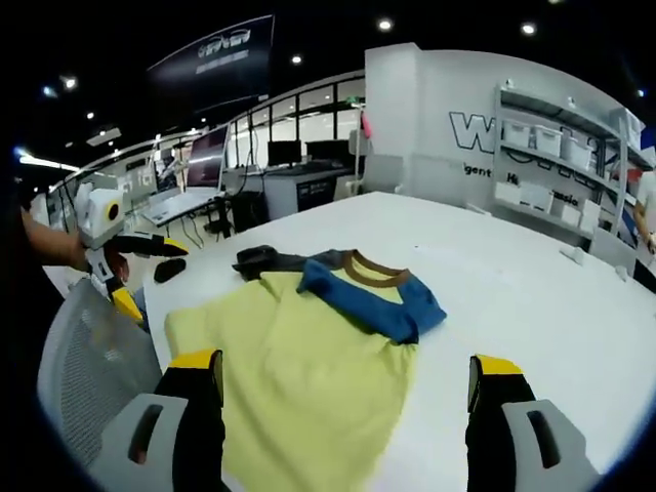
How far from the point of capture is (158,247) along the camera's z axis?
24.5 centimetres

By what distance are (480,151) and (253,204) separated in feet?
9.025

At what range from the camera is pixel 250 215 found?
8.004ft

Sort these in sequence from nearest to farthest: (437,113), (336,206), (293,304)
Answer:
(293,304)
(336,206)
(437,113)

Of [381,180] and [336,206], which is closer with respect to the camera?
[336,206]

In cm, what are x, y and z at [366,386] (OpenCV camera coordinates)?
(3.0, 14.8, 21.2)

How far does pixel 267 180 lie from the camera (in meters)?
2.365

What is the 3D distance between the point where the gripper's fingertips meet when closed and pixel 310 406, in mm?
128

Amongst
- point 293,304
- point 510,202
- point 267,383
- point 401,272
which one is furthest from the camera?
point 510,202

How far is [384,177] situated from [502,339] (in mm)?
2387

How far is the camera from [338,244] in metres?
0.557

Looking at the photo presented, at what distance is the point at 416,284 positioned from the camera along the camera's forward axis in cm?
36.9

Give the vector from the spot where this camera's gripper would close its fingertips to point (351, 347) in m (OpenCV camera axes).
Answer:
(0.003, 0.060, 0.129)

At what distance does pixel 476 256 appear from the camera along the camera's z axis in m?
0.491

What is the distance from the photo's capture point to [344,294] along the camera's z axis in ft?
1.147

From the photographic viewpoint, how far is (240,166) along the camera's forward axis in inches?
200.76

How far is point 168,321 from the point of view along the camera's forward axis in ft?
0.862

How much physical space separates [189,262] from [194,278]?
101 millimetres

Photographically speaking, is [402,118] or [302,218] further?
[402,118]

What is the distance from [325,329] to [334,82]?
4.268 metres

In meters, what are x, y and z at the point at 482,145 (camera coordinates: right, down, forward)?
(1.634, -1.279, 1.854)

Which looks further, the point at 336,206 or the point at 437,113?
the point at 437,113

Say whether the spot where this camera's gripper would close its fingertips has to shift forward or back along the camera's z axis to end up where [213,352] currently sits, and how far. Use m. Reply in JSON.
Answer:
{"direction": "back", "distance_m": 0.041}

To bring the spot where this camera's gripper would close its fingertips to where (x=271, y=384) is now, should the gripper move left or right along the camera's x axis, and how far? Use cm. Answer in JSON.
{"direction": "left", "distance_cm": 9.0}

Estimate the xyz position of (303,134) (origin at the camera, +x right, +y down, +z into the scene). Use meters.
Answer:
(-0.746, -2.511, 3.939)

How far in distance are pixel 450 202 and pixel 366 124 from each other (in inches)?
63.13

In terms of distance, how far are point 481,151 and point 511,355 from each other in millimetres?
2558
